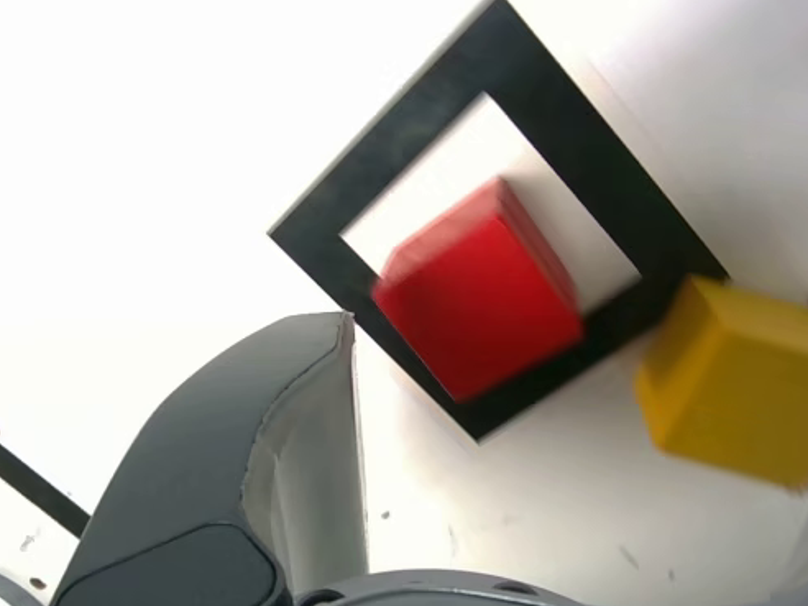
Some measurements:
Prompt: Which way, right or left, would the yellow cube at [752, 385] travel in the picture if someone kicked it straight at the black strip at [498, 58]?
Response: Left.

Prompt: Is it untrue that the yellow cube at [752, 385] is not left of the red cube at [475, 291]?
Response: No.

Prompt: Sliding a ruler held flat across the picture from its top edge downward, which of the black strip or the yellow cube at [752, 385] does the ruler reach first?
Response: The black strip.

